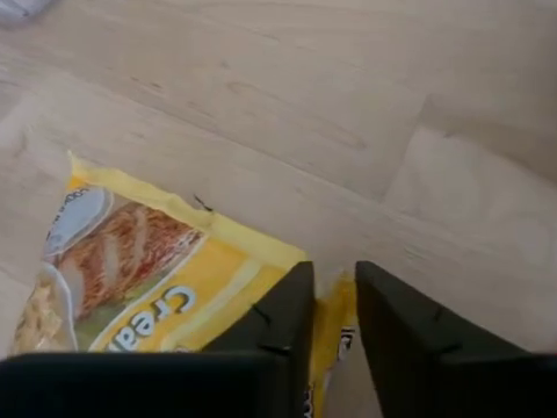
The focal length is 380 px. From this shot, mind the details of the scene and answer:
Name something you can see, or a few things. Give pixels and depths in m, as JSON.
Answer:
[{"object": "packet", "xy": [134, 279], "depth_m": 0.114}]

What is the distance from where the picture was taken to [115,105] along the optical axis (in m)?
0.174

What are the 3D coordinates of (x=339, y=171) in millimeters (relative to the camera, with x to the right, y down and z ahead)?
(24, -15, 146)

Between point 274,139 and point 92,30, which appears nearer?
point 274,139

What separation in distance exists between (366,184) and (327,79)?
0.046 metres

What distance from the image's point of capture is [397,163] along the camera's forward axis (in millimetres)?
141

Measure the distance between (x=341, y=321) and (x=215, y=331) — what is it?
0.169 feet

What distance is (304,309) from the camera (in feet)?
0.245

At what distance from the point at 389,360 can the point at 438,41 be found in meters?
0.125

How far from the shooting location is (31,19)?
19.3 centimetres

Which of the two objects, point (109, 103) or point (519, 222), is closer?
point (519, 222)

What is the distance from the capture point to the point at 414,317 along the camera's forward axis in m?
0.068

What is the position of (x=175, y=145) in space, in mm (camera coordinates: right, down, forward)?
(-44, -27, 164)

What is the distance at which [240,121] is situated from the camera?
15.9 centimetres

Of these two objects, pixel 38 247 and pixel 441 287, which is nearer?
pixel 441 287

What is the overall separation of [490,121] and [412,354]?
108 mm

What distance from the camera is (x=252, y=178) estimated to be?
0.154 metres

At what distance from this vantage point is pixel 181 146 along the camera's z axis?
0.163 metres
